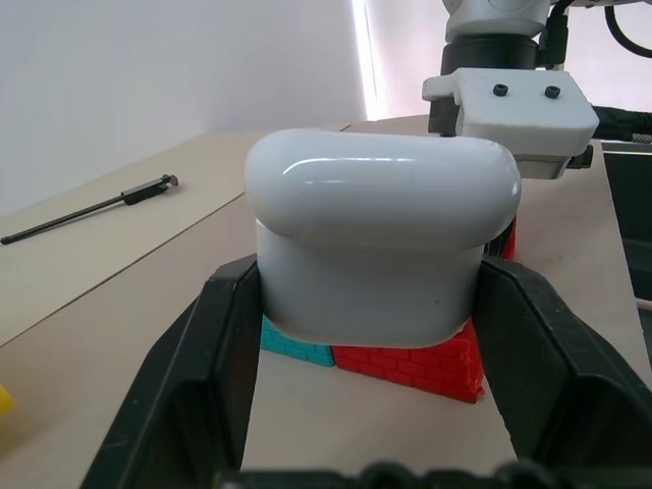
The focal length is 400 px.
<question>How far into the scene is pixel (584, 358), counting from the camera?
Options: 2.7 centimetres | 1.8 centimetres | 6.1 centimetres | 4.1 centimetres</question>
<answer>6.1 centimetres</answer>
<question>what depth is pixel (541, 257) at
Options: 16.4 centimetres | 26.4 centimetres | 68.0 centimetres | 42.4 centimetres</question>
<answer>26.4 centimetres</answer>
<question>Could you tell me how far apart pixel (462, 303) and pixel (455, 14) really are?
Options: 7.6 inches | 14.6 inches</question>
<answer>7.6 inches</answer>
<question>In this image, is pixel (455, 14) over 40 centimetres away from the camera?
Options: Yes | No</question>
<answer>No</answer>
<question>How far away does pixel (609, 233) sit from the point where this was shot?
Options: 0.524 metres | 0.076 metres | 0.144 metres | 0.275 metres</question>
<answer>0.275 metres</answer>
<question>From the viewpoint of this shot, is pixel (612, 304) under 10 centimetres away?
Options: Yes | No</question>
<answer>No</answer>
